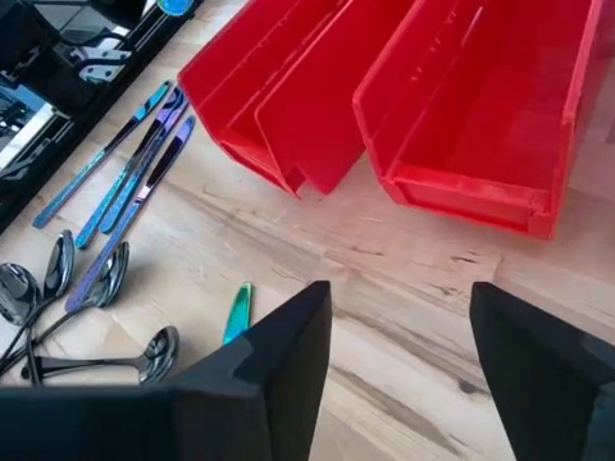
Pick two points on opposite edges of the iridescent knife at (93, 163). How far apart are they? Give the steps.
Real size ≈ 22.2 cm
Edge pixels: (35, 226), (170, 83)
Size in pixels = sqrt((170 - 35)^2 + (226 - 83)^2) = 197 px
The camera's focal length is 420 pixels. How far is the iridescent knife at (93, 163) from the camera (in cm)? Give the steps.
Distance = focal length * real size / size in pixels = 420 * 22.2 / 197 = 47.3 cm
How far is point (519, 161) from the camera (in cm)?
26.6
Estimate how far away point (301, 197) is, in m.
0.33
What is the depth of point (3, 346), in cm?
38.7
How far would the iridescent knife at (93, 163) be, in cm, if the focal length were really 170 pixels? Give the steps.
Distance = focal length * real size / size in pixels = 170 * 22.2 / 197 = 19.2 cm
